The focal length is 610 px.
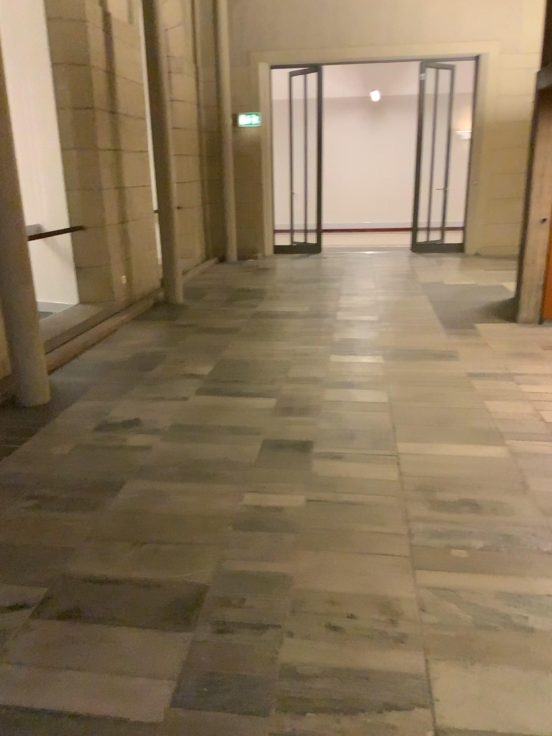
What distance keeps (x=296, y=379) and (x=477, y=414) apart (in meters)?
1.30

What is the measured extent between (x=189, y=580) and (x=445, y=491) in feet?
4.32

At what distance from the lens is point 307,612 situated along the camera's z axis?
83.9 inches

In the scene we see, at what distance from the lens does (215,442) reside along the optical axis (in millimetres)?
3473

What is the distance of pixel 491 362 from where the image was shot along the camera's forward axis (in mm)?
4840

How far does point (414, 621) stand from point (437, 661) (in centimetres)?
19

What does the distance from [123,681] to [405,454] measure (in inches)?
76.1

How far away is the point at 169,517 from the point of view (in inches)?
107

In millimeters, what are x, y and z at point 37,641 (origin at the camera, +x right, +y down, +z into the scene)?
(-777, 920, 2000)

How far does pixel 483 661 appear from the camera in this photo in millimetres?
1911

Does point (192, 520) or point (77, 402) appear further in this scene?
point (77, 402)

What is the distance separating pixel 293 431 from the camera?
3617 millimetres

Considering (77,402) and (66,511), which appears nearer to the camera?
(66,511)

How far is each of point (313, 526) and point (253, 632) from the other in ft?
2.28

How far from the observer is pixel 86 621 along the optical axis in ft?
6.86

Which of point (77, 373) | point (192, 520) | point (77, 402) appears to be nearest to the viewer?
point (192, 520)

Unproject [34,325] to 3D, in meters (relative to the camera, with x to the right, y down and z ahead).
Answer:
(-1.61, -0.24, 4.11)

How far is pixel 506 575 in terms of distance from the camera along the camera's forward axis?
7.62ft

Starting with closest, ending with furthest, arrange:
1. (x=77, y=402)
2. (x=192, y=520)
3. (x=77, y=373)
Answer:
(x=192, y=520) → (x=77, y=402) → (x=77, y=373)

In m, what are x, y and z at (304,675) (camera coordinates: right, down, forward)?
(0.09, 0.96, 1.85)

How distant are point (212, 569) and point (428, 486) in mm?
1183

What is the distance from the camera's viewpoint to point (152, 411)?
12.9ft
